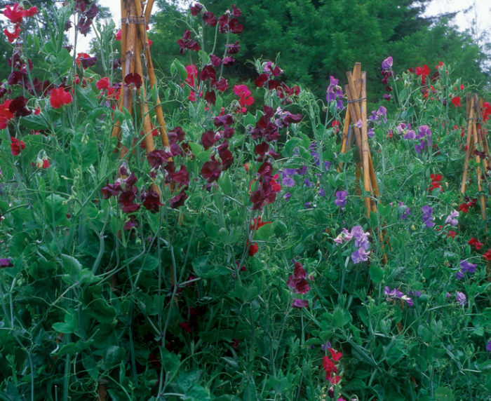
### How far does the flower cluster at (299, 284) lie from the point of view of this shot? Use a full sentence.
Looking through the camera, the flower cluster at (299, 284) is about 1.50 m away.

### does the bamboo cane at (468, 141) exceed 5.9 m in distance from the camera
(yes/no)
no

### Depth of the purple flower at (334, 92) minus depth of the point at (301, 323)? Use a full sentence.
The depth offset of the purple flower at (334, 92) relative to the point at (301, 323) is 0.30 m.

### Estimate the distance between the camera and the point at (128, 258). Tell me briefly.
The camera depth at the point at (128, 258) is 1.47 m.

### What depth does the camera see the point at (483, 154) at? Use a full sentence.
The estimated depth of the point at (483, 154) from the camera is 2.58 m.

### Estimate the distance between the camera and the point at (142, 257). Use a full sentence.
In this image, the depth of the point at (142, 257) is roughly 1.46 m.

